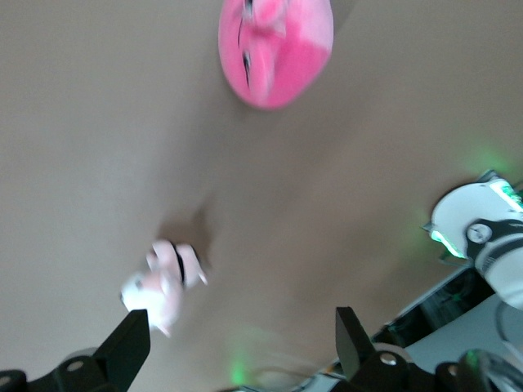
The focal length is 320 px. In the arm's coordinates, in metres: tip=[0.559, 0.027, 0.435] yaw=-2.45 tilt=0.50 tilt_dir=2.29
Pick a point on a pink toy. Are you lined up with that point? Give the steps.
Pink toy: pixel (274, 42)
Spot straight below the gripper: (248, 95)
Gap right in the picture ≈ 0.033 m
Gap up in the picture ≈ 0.081 m
Picture right, in the arm's axes = (cos(yaw), sin(yaw)) = (cos(-2.45), sin(-2.45)) = (-0.770, -0.638)
Picture up, in the arm's axes = (-sin(yaw), cos(yaw)) = (0.638, -0.770)
Move = gap right × picture right + gap up × picture up = 0.033 × (-0.770, -0.638) + 0.081 × (0.638, -0.770) = (0.026, -0.083) m
Goal = tip + move = (0.559, 0.027) + (0.026, -0.083) = (0.585, -0.056) m
Distance to move = √(0.026² + (-0.083)²) = 0.087 m
Lined up (within 0.02 m)? 0.087 ≥ 0.02, so no
